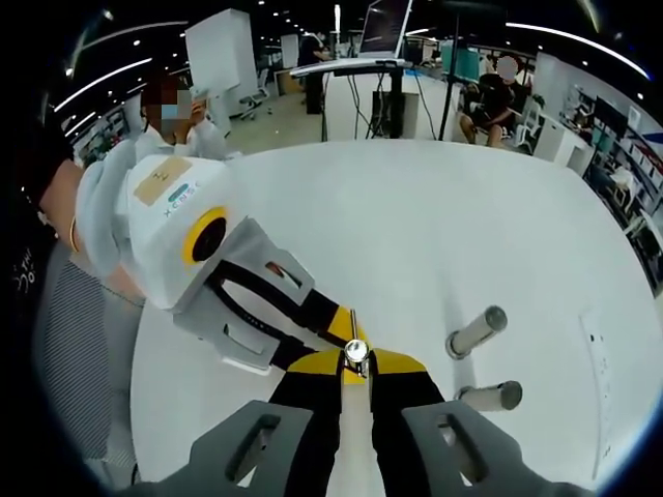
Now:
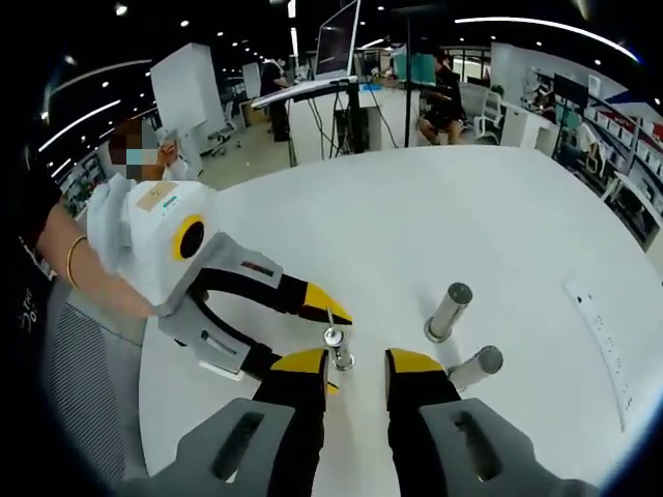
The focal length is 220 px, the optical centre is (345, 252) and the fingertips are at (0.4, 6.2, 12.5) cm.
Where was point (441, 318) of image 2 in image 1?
[468, 337]
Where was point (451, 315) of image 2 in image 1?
[479, 337]
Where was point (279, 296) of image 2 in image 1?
[302, 311]
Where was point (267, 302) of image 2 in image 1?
[292, 316]
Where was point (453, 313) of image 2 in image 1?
[482, 336]
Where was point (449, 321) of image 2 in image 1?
[474, 342]
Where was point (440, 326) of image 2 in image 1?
[463, 344]
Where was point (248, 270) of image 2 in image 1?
[272, 275]
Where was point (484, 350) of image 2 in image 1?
[507, 384]
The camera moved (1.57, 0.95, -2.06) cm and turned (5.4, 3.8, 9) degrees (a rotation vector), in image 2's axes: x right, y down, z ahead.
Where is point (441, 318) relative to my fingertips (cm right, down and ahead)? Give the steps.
Same point in image 1: (468, 337)
Lens distortion: too large to triangulate
Estimated depth: about 15.6 cm
Right of the camera: about 7.6 cm
Down from the camera: about 5.2 cm
From the fingertips = (right, down, depth) - fingertips = (7.6, 5.2, 15.6) - (0.4, 6.2, 12.5) = (7.2, -1.0, 3.1) cm
If I closed now, would that point be between the fingertips? no
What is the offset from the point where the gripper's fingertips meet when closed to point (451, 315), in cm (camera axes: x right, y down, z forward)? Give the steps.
Same point in image 1: (479, 337)
Lens distortion: too large to triangulate
Estimated depth: about 14.5 cm
Right of the camera: about 7.9 cm
Down from the camera: about 4.7 cm
From the fingertips = (right, down, depth) - fingertips = (7.9, 4.7, 14.5) - (0.4, 6.2, 12.5) = (7.5, -1.5, 2.0) cm
If I closed now, would that point be between the fingertips? no
